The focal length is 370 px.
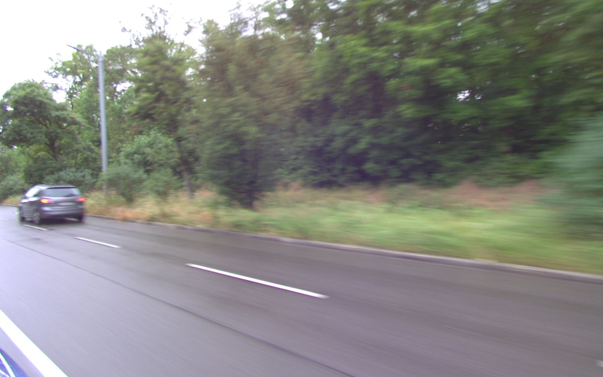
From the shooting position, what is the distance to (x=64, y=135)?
80.4ft

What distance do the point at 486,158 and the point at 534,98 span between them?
8.77 feet

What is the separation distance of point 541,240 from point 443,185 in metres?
9.54

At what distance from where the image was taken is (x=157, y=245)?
13672 mm

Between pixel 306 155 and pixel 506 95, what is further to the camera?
pixel 306 155

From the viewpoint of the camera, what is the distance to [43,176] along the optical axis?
23079 mm

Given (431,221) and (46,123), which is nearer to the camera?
(431,221)

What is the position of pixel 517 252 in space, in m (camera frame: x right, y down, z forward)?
(3.66, 1.06, 6.30)

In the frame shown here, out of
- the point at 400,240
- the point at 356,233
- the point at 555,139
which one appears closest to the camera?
the point at 400,240

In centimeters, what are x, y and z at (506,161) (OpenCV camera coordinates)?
(775, -99, 1397)

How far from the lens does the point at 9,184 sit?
3140cm

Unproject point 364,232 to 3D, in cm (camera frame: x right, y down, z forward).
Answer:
(144, 98, 836)

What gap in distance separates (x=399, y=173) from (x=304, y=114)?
6.08m

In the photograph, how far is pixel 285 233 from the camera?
971 centimetres

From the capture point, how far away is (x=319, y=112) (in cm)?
2291

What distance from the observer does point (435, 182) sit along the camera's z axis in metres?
15.5

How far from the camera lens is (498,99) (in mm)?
13638

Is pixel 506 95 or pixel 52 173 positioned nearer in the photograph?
pixel 506 95

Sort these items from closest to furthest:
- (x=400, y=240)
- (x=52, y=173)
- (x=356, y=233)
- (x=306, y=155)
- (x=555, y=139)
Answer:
1. (x=400, y=240)
2. (x=356, y=233)
3. (x=555, y=139)
4. (x=306, y=155)
5. (x=52, y=173)

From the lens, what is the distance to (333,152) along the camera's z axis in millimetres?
18147

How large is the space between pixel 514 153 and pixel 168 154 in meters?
23.0

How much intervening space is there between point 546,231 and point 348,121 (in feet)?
36.9

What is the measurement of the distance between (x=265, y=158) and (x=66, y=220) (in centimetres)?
847
